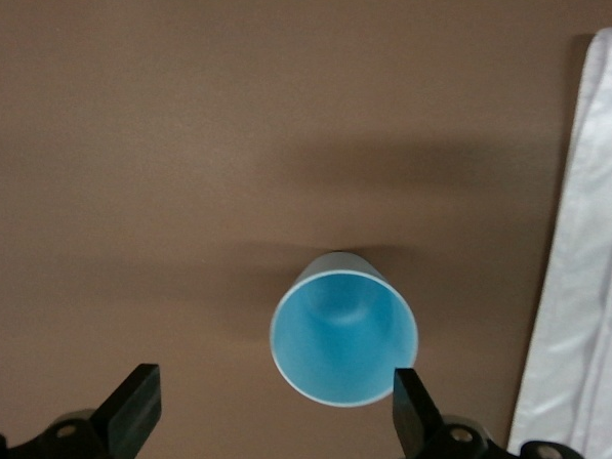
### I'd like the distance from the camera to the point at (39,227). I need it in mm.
The point at (39,227) is at a depth of 292 mm.

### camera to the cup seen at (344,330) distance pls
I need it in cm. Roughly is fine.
The cup seen at (344,330) appears at a camera distance of 28 cm.

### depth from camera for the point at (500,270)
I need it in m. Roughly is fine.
The camera is separated from the point at (500,270) by 0.28 m.

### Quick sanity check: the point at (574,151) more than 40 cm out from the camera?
No

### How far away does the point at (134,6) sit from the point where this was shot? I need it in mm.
From the lens, the point at (134,6) is about 261 mm away.

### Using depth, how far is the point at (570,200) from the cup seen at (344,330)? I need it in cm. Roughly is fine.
Taking depth into account, the point at (570,200) and the cup seen at (344,330) are 18 cm apart.

